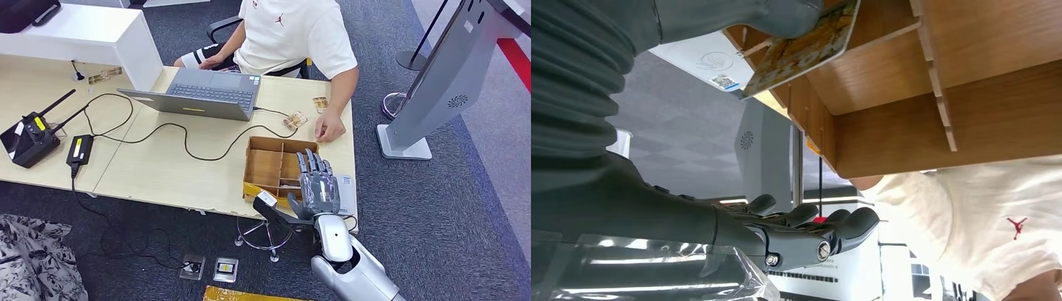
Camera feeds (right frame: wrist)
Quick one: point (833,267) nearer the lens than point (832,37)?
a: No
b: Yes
a: No
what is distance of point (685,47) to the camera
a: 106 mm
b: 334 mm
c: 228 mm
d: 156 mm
c: 228 mm
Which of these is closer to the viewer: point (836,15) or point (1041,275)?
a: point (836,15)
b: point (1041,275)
a: point (836,15)
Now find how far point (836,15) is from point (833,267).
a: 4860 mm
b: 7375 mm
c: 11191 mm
a: 4860 mm
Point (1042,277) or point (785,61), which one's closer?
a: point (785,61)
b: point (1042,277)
a: point (785,61)
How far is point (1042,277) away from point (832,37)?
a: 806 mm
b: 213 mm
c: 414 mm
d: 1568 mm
a: 806 mm
